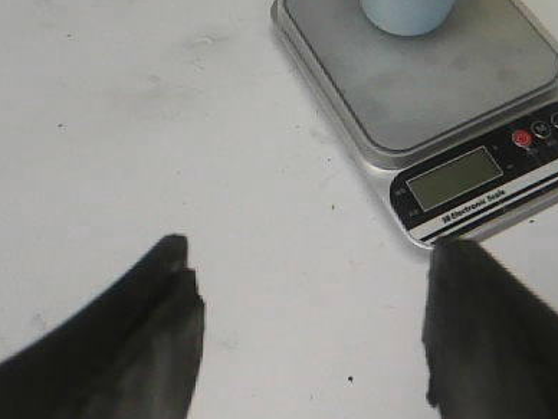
the surface at (17, 199) z distance from camera (centimeters) = 42.2
proximity winner the surface at (240, 143) vs the surface at (394, 372) = surface at (394, 372)
proximity winner the surface at (435, 350) vs the surface at (554, 91) = surface at (435, 350)
the surface at (281, 157) depth value (centimeters) = 43.0
viewer distance to the surface at (327, 231) (centimeters) = 40.9
